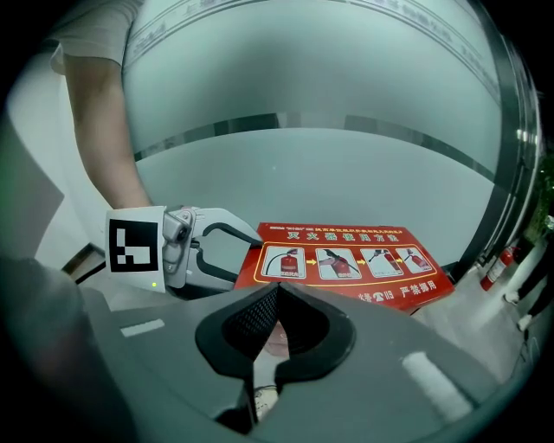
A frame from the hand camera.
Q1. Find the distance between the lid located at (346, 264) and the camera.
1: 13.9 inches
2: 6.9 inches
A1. 2

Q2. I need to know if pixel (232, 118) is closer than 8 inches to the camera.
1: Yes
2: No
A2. 2

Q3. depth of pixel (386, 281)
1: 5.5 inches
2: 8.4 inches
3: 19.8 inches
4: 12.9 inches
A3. 1

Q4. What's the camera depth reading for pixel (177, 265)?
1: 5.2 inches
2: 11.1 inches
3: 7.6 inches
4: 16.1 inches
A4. 1

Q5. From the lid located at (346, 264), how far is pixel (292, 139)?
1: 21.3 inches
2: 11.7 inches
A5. 2

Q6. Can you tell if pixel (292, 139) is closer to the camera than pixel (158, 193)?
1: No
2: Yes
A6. 2

